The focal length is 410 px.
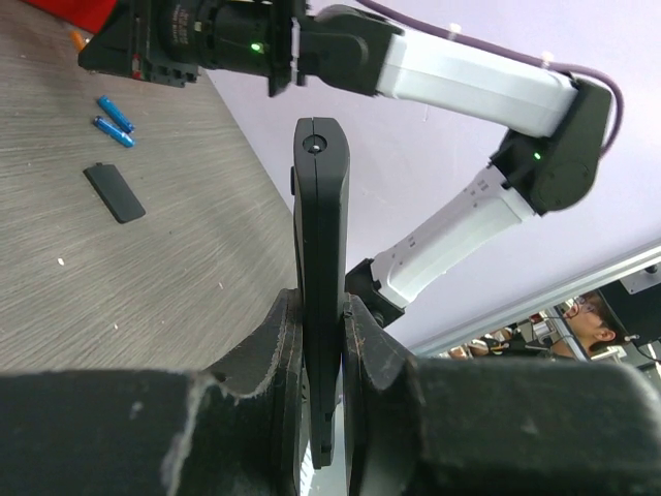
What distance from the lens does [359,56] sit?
325 mm

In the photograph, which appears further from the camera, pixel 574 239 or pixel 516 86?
pixel 574 239

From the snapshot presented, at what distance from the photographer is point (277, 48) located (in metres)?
0.330

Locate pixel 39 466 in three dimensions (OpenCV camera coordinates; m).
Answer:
(-0.021, 0.016, 0.029)

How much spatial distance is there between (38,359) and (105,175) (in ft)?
0.612

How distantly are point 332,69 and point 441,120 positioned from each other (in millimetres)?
483

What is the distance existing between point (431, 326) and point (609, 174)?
0.447m

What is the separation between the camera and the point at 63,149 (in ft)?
1.141

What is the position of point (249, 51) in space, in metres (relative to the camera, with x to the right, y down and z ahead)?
(-0.068, -0.164, 0.332)

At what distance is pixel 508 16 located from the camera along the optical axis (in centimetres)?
68.7

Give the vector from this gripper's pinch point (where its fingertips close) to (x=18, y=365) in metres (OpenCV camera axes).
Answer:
(-0.183, 0.050, 0.088)

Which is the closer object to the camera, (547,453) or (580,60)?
(547,453)

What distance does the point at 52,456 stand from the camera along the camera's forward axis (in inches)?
1.16

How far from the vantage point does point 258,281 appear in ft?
1.808

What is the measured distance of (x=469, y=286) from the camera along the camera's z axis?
0.837m

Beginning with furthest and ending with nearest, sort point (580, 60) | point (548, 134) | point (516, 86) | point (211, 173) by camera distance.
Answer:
point (580, 60) > point (211, 173) > point (548, 134) > point (516, 86)

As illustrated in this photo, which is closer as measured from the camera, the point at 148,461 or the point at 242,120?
the point at 148,461

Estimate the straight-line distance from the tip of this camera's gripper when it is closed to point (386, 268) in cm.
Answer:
36.3

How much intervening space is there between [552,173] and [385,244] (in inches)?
18.23

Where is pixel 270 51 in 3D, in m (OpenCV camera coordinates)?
(-0.050, -0.163, 0.330)

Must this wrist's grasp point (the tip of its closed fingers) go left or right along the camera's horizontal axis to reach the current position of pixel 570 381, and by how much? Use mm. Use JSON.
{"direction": "right", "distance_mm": 23}

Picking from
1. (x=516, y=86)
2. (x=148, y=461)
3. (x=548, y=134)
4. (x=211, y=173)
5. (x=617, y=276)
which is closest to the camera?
(x=148, y=461)

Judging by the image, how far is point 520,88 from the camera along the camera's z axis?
36.3 centimetres

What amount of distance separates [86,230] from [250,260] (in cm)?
24.8

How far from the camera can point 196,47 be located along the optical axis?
343mm

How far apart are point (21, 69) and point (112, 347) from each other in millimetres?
256

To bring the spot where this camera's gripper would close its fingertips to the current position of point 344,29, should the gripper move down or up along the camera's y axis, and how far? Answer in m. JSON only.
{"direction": "up", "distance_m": 0.194}
